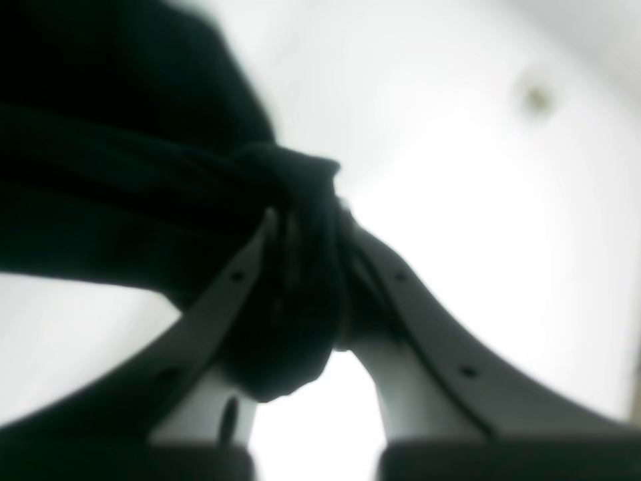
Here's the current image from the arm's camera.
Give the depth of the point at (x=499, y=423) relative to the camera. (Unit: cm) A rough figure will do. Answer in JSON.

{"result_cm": 5}

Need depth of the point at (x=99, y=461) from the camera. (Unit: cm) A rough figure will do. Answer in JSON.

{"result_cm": 4}

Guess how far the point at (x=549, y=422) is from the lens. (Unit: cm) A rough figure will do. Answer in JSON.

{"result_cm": 5}

